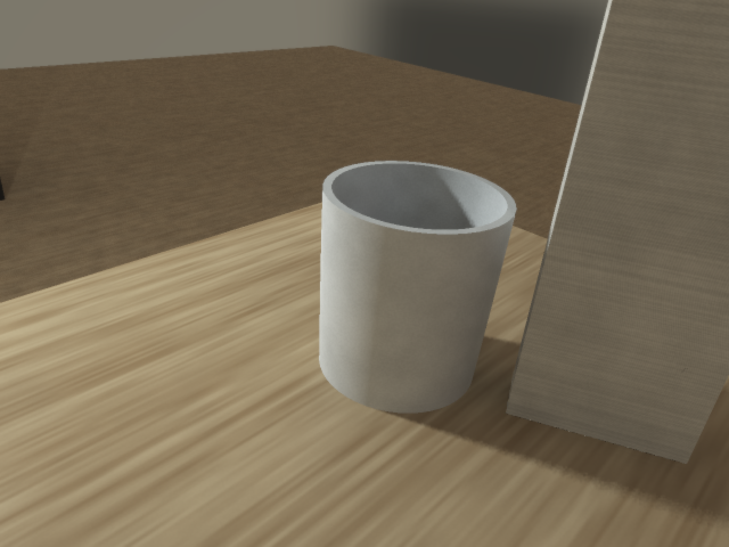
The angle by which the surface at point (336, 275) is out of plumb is 2°.
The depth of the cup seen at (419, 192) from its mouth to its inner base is 0.081 metres.
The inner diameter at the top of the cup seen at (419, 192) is 0.070 metres.
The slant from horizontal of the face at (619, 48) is 90°.
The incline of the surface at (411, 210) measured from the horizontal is 88°.
